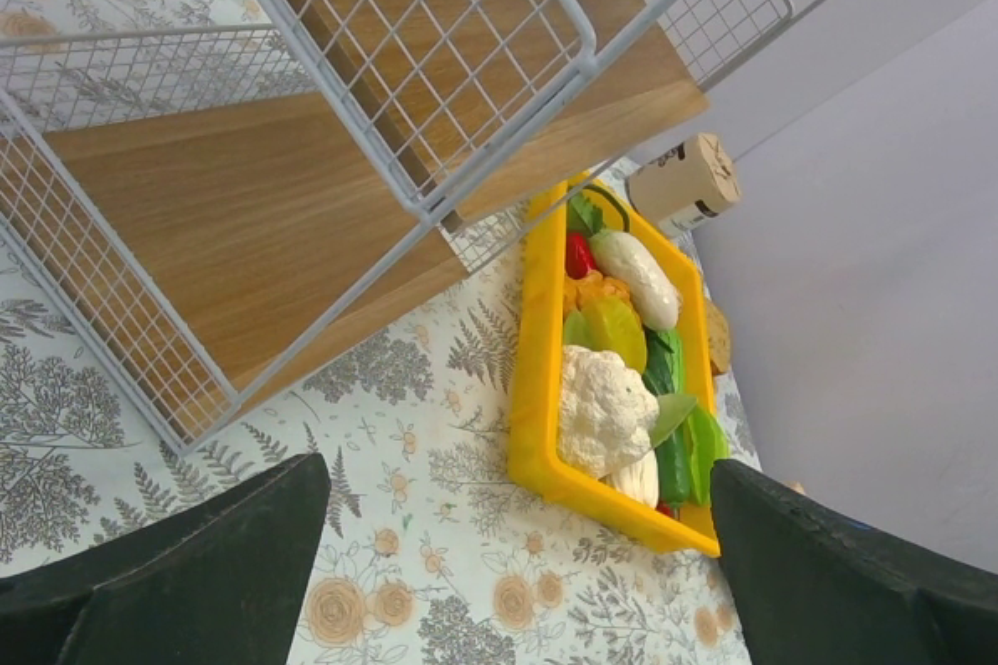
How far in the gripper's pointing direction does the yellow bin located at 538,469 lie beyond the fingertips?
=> 19.2cm
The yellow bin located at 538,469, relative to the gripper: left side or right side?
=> right
